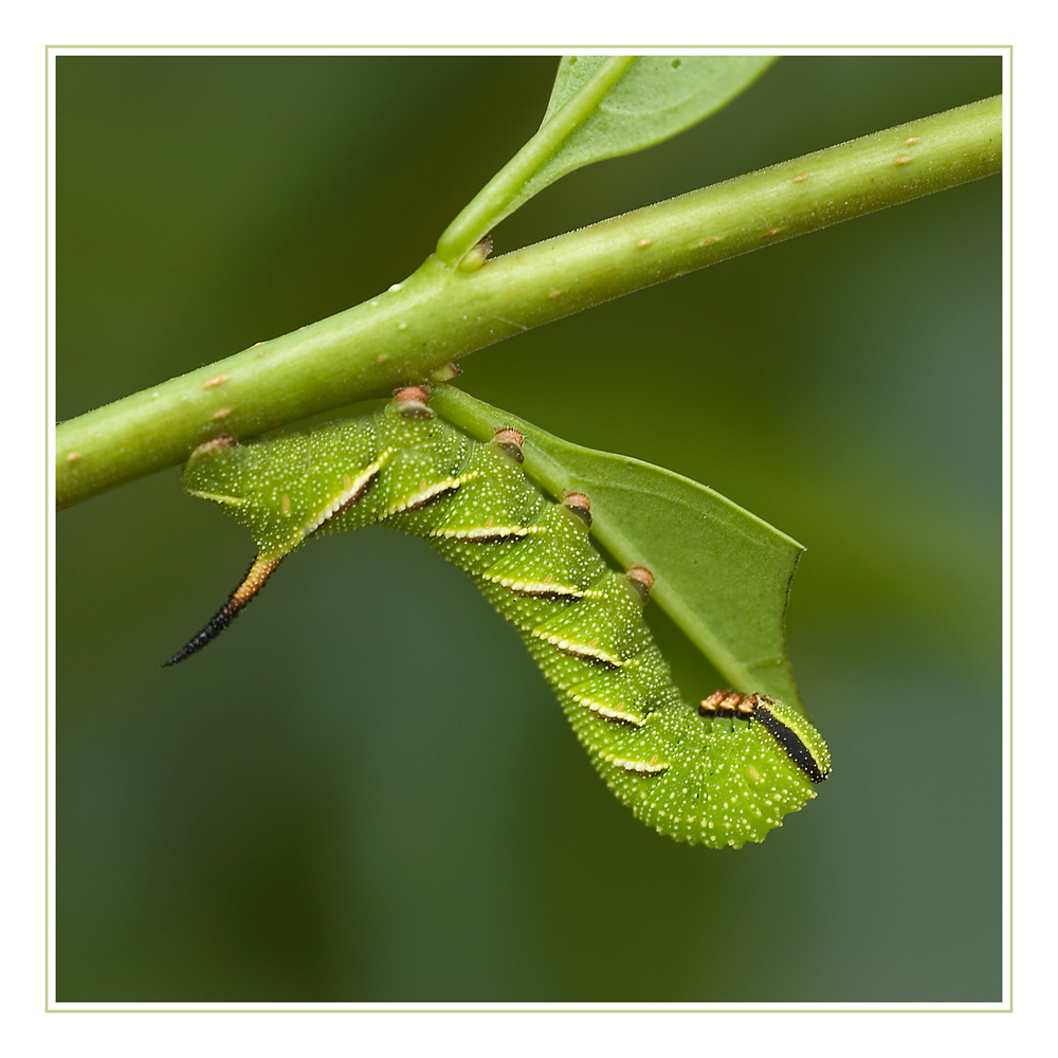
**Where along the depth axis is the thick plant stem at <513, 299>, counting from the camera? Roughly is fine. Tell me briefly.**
It's roughly 3 inches from the lens.

